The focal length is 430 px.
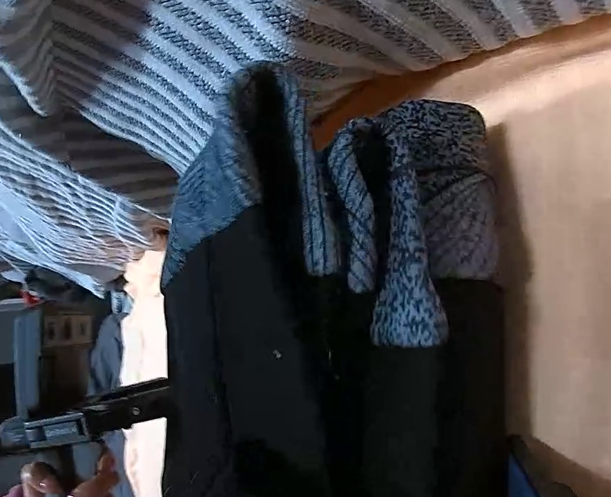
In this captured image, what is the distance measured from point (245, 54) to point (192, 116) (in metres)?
0.058

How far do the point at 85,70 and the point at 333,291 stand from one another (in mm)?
157

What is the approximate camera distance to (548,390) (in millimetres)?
92

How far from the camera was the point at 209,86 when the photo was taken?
6.12 inches

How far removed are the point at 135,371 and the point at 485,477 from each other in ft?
2.066

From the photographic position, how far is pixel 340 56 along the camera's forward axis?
128mm

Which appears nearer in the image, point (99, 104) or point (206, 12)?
point (206, 12)

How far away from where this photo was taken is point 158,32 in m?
0.133

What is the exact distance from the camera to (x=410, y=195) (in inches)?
3.75

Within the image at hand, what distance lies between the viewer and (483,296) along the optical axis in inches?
3.96

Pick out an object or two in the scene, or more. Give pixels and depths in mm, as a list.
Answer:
- waistband [377, 209]: 99 mm
- pants [336, 430]: 92 mm

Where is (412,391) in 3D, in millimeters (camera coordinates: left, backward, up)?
(-23, -87, -31)

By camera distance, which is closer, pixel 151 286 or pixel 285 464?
pixel 285 464

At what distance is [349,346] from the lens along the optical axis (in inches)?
3.81

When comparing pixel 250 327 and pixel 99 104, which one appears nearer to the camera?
pixel 250 327

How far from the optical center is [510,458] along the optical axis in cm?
8.9

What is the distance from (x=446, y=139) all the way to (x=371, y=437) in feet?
0.261

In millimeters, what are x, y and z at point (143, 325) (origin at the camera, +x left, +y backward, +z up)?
(232, -569, -99)
